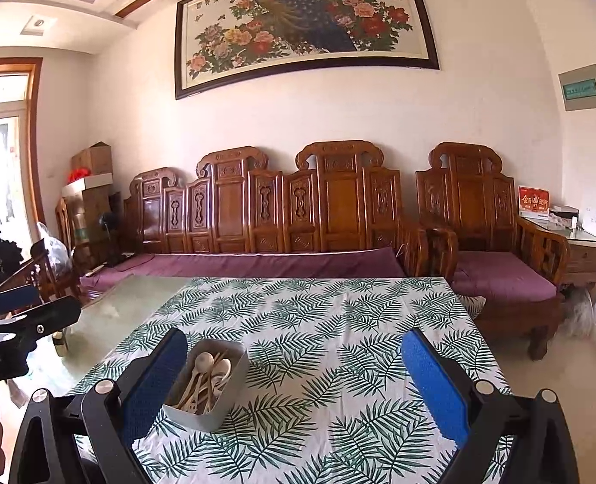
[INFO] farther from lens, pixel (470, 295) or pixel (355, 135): pixel (355, 135)
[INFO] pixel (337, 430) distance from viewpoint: 0.35 metres
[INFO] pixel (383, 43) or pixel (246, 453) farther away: pixel (383, 43)
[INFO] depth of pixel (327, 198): 1.52 metres
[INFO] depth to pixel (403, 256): 1.27 metres
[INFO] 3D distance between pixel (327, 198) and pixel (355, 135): 0.42 metres
